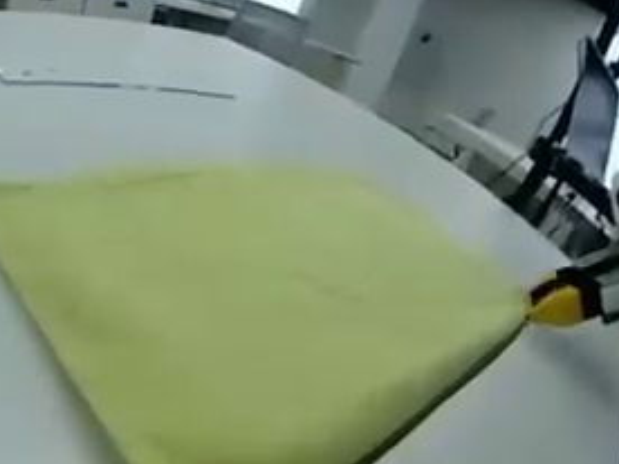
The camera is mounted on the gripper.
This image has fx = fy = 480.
Which sits further from the lens, the yellow-green garment seen at (241, 317) or the spot at pixel (382, 86)?
(A) the spot at pixel (382, 86) (B) the yellow-green garment seen at (241, 317)
(A) the spot at pixel (382, 86)

Which sits further from the lens, the spot at pixel (346, 294) or the spot at pixel (496, 256)?
(A) the spot at pixel (346, 294) (B) the spot at pixel (496, 256)
(B) the spot at pixel (496, 256)

Which sits further from the lens, the spot at pixel (492, 223) or the spot at pixel (431, 95)?
(A) the spot at pixel (492, 223) (B) the spot at pixel (431, 95)
(B) the spot at pixel (431, 95)

Which sits further from the lens, the spot at pixel (499, 438) or the spot at pixel (532, 119)?
(A) the spot at pixel (532, 119) (B) the spot at pixel (499, 438)
(A) the spot at pixel (532, 119)

Work out how far the yellow-green garment seen at (241, 317) is from the spot at pixel (496, 256).
(A) 384 millimeters (B) 193 millimeters
(A) 384 millimeters

